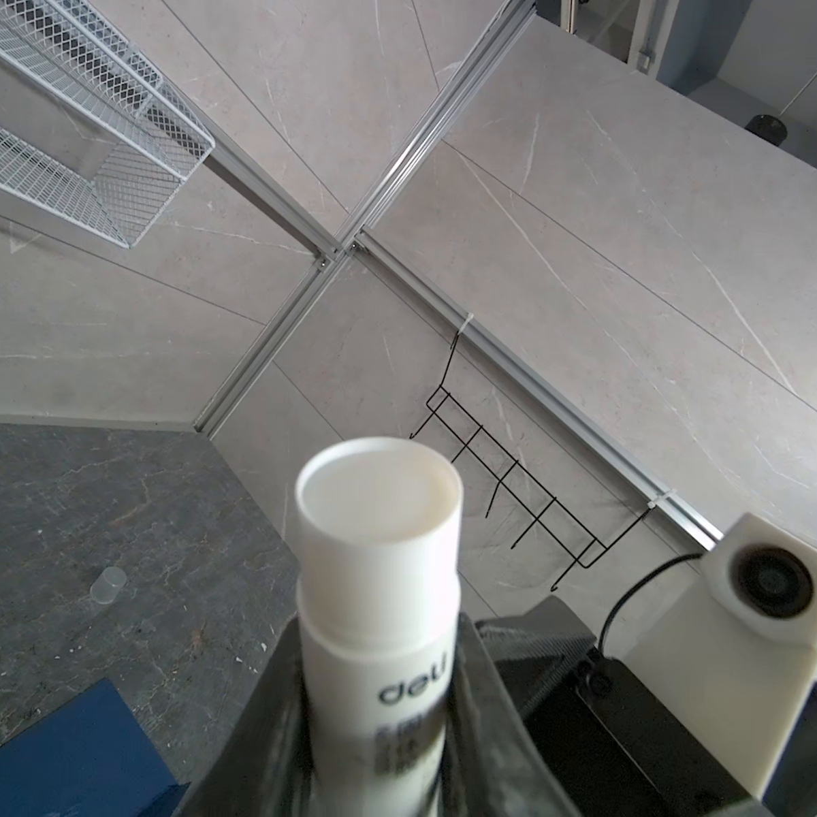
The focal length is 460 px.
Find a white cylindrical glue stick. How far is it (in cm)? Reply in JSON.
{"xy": [374, 761], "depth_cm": 6.7}
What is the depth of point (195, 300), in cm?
71.6
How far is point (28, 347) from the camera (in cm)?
56.5
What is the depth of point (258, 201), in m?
0.681
